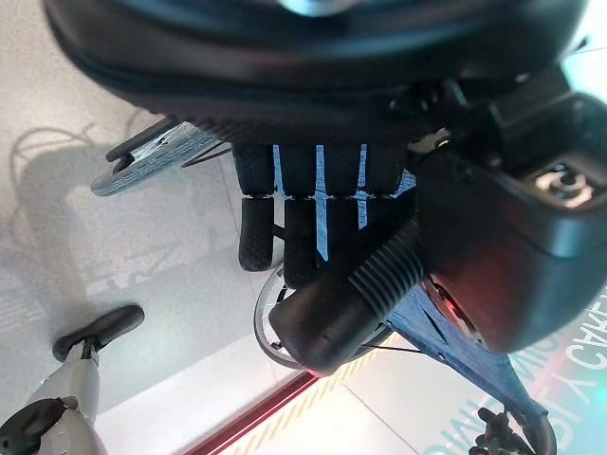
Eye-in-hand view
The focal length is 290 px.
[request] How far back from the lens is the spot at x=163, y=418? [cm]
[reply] About 80.7 cm from the camera.
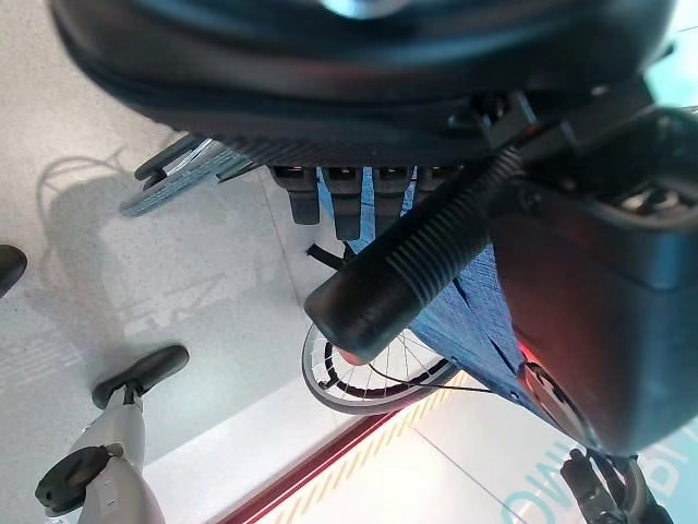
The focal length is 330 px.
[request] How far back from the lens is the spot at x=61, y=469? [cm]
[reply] About 40.3 cm from the camera.
